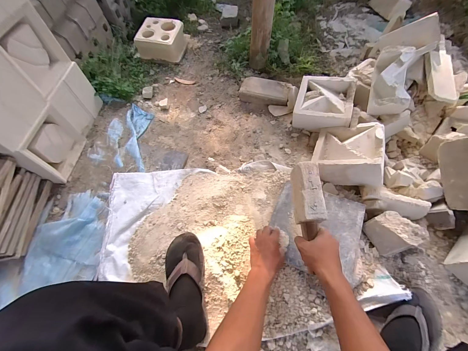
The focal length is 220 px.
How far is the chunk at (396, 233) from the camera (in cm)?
63.6
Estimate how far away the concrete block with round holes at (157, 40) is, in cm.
121.3
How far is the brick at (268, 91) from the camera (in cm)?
96.0
